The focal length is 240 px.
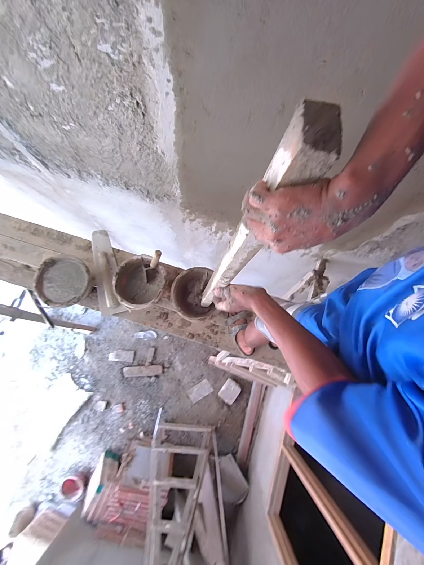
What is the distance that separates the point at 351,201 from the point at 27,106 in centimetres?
122.9

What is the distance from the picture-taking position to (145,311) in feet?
4.126

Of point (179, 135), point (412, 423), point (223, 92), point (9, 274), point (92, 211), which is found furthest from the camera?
point (92, 211)

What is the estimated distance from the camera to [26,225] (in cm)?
133.4

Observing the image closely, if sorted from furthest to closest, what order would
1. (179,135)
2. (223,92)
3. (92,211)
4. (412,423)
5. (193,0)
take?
(92,211) > (179,135) > (223,92) > (193,0) > (412,423)

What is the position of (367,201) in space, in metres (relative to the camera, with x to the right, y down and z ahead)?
(0.144, -0.075, 0.223)

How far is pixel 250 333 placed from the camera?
3.081 feet

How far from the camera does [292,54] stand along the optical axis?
492 mm

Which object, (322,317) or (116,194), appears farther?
(116,194)

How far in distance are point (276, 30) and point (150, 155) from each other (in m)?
0.635

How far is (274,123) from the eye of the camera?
0.671m

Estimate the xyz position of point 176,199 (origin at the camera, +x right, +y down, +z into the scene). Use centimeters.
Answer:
(-18.2, -42.7, 124.2)

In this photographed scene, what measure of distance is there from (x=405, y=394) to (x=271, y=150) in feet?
2.479

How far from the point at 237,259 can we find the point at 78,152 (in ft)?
3.541

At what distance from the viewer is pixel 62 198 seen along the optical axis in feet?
5.565

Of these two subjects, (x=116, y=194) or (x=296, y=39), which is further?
(x=116, y=194)

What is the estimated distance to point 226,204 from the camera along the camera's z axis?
3.741 feet

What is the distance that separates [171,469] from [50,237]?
227.4 centimetres

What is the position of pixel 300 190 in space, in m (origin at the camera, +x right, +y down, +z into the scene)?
(0.090, -0.093, 0.242)

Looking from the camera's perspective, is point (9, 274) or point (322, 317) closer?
point (322, 317)

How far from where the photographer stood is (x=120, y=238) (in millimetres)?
2225

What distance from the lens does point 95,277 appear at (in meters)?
1.279

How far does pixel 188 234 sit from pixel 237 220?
48.1 cm
